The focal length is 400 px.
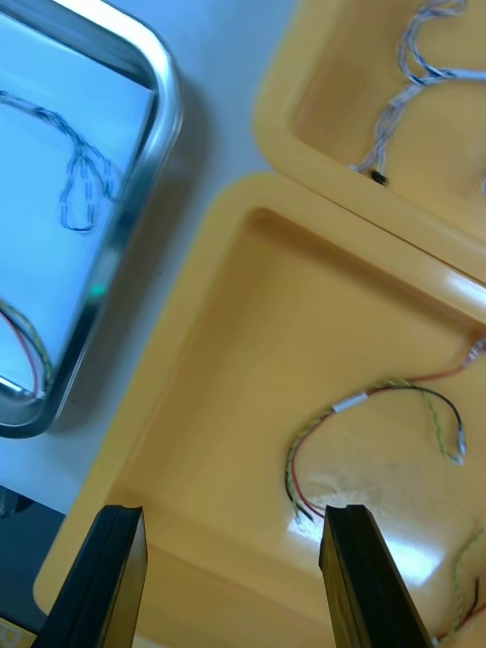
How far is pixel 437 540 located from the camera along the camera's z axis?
0.968 ft

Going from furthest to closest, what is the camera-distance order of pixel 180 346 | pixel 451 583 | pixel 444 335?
pixel 451 583 → pixel 444 335 → pixel 180 346

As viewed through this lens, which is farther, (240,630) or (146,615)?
(240,630)

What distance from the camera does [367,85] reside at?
0.704ft

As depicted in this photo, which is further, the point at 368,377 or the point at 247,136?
the point at 368,377

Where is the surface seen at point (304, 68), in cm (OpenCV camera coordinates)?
(2.8, -10.2, 15.9)

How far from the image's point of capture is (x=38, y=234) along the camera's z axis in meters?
0.250

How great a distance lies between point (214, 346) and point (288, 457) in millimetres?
97

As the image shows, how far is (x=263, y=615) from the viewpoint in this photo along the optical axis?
314mm

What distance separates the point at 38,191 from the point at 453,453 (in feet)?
1.053

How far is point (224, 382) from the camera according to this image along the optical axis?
0.272m

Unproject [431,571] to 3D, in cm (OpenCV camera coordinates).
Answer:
(15.2, 19.1, 30.4)

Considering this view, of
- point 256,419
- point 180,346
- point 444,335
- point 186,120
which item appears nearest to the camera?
point 180,346

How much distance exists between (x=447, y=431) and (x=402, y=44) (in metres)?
0.236

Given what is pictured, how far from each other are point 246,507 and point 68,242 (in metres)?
0.226

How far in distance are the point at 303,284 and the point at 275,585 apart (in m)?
0.245

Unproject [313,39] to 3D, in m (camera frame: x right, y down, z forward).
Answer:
(0.031, -0.112, 0.155)

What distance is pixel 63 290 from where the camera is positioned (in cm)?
25.9

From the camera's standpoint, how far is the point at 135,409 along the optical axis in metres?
0.209

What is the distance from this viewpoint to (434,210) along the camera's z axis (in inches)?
9.09

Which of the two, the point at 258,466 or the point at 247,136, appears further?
the point at 258,466

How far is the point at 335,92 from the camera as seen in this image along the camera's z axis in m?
0.217

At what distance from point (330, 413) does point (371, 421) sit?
29 millimetres
